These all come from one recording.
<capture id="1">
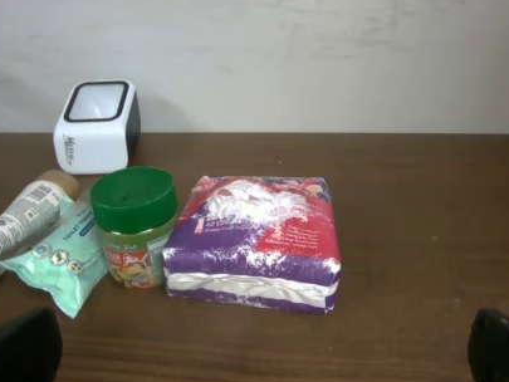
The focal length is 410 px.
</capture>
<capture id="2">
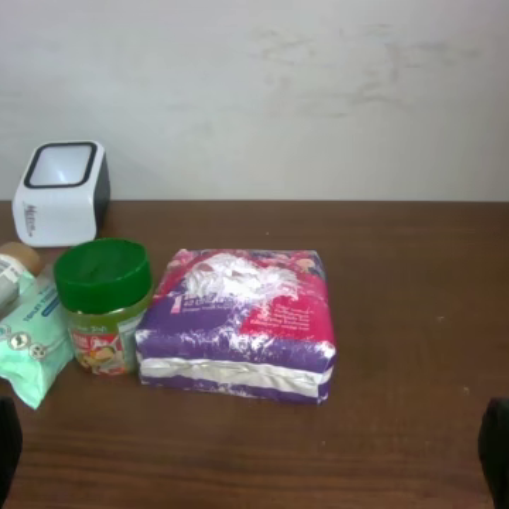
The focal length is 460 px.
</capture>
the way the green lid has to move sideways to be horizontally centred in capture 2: right.
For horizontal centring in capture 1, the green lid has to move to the right.
